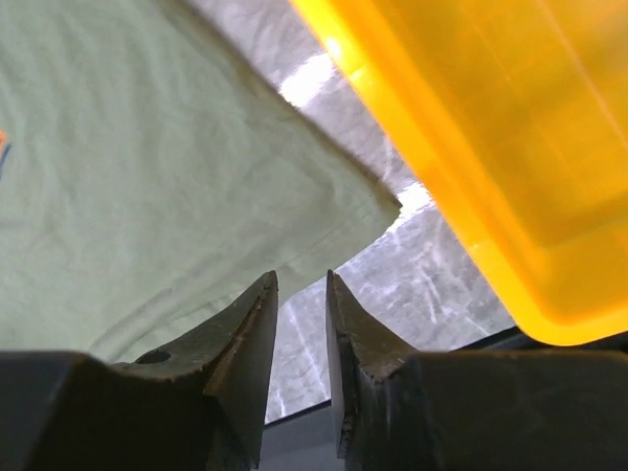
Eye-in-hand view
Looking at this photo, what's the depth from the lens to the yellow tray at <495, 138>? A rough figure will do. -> 20 cm.
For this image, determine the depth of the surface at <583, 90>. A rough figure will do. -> 18 cm.
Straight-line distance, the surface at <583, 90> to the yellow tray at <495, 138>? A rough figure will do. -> 4 cm.
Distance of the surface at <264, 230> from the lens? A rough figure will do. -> 28 cm.
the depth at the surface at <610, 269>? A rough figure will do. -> 18 cm.
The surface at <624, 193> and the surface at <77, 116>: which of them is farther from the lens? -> The surface at <77, 116>.
